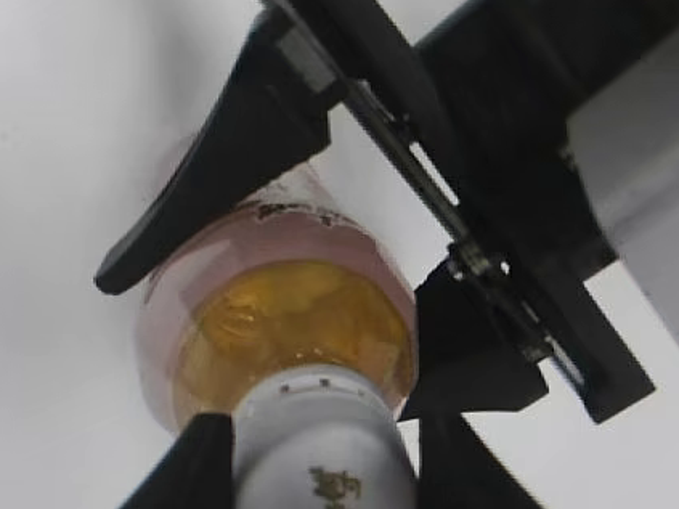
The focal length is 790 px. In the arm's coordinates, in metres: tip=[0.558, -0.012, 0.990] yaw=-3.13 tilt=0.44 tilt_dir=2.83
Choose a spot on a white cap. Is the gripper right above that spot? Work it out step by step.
White cap: at (323, 466)
Going straight down, the gripper lands at: (328, 478)
Gap right in the picture ≈ -0.004 m
Gap up in the picture ≈ 0.010 m
Picture right, in the arm's axes = (cos(yaw), sin(yaw)) = (cos(-3.13), sin(-3.13)) = (-1.000, -0.012)
Picture up, in the arm's axes = (-sin(yaw), cos(yaw)) = (0.012, -1.000)
Move = gap right × picture right + gap up × picture up = -0.004 × (-1.000, -0.012) + 0.010 × (0.012, -1.000) = (0.004, -0.010) m
Goal = tip + move = (0.558, -0.012) + (0.004, -0.010) = (0.562, -0.022) m
Length of the move = √(0.004² + (-0.010)²) = 0.011 m
Lined up (within 0.02 m)? 0.011 < 0.02, so yes
